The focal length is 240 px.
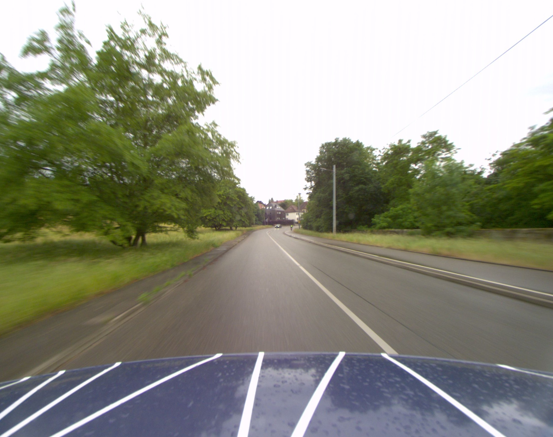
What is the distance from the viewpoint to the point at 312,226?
61720mm

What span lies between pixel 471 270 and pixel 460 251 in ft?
10.6

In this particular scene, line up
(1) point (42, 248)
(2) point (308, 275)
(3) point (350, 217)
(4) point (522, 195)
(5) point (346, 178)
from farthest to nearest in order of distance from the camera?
(3) point (350, 217), (5) point (346, 178), (4) point (522, 195), (1) point (42, 248), (2) point (308, 275)

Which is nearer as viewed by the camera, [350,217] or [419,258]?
[419,258]

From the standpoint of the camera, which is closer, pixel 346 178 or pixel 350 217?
pixel 346 178

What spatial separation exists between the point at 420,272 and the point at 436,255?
14.1ft

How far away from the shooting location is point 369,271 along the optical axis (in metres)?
9.08

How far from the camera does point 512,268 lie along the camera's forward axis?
26.8 ft

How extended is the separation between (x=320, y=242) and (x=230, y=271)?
50.9 ft

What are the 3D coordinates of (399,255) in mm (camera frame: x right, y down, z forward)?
(6257, 1944, 12616)

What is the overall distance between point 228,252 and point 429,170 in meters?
15.5

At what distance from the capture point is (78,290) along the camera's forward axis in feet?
15.8

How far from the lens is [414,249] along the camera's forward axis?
538 inches

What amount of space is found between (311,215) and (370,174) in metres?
30.1

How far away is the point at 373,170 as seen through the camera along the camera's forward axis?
1633 inches

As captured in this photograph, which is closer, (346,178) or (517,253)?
(517,253)

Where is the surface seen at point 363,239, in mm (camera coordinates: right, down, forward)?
(7595, 1910, 21525)

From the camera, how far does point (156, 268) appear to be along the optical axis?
8046mm

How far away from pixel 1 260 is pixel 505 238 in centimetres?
2562

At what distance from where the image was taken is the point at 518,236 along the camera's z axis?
1306 centimetres

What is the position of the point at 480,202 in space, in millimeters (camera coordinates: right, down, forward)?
(23799, -1830, 29798)

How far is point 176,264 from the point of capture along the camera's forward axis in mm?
10258

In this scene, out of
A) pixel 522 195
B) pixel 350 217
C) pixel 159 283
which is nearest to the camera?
pixel 159 283
